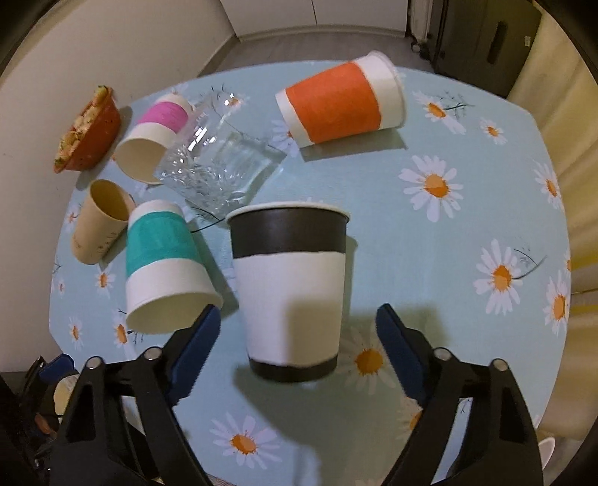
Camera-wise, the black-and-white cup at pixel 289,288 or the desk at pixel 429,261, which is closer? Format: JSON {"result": "black-and-white cup"}
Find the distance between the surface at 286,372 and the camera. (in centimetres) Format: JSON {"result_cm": 10.4}
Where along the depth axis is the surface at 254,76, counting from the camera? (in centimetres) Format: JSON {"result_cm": 23.4}
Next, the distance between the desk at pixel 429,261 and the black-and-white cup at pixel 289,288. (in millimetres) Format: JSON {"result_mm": 112}
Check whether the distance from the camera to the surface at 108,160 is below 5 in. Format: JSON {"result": false}
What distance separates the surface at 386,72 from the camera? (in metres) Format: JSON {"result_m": 0.116}
